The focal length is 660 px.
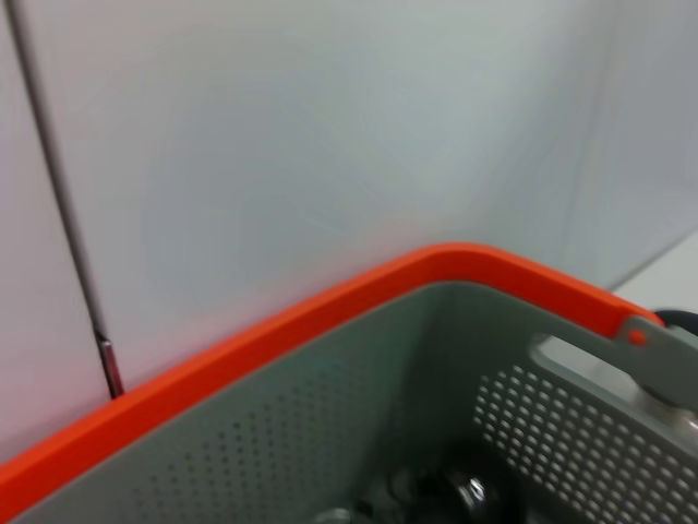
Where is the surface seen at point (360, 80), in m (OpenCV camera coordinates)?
(0.009, -0.093, 0.333)

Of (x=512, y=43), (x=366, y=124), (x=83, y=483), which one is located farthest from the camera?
(x=512, y=43)

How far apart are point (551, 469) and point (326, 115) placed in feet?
0.908

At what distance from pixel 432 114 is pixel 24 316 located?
9.29 inches

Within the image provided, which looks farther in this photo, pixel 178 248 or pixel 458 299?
pixel 458 299

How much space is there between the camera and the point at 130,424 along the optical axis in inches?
12.34

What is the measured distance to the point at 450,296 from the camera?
0.418 metres

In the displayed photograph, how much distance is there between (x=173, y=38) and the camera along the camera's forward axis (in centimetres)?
26.2

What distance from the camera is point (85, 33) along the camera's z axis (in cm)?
24.0

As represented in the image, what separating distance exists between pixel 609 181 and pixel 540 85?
166mm

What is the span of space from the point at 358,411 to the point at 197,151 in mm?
214

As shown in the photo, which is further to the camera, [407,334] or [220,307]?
[407,334]

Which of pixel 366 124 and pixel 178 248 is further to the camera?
pixel 366 124

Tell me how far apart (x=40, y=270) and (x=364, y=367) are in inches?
8.13

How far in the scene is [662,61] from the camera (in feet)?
1.736

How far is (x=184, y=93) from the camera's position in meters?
0.276

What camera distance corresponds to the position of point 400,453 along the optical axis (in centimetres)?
48.7

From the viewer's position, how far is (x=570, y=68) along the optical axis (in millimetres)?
450

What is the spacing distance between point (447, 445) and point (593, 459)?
0.089 m

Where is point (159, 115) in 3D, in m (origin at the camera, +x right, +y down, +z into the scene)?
(-0.075, -0.062, 0.273)

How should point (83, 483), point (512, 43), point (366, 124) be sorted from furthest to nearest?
point (512, 43), point (366, 124), point (83, 483)

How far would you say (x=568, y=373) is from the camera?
404 millimetres

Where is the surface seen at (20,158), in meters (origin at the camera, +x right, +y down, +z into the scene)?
(-0.119, -0.040, 0.248)
